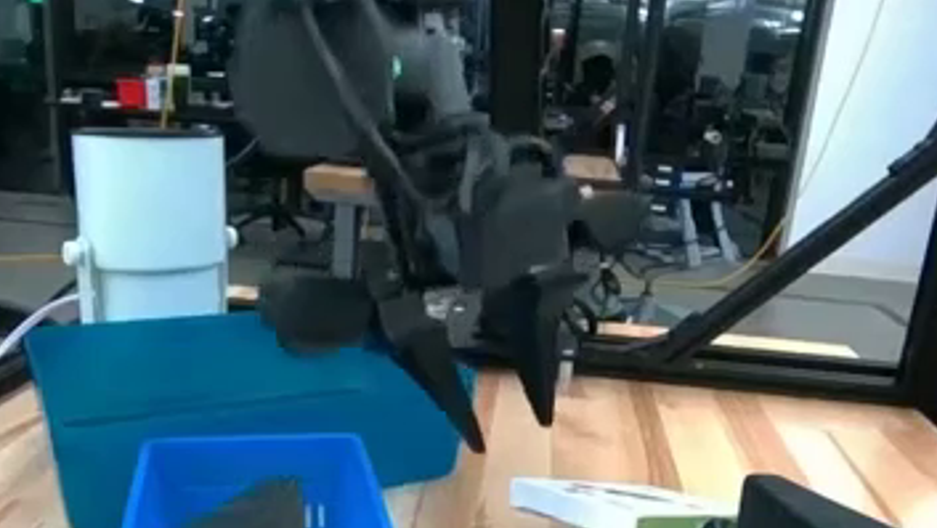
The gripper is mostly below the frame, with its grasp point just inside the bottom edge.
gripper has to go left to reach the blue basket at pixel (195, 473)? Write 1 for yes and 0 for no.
1

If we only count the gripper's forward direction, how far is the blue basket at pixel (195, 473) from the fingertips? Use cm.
30.8 cm

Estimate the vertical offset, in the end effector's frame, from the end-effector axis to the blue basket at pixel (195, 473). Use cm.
15.2 cm down

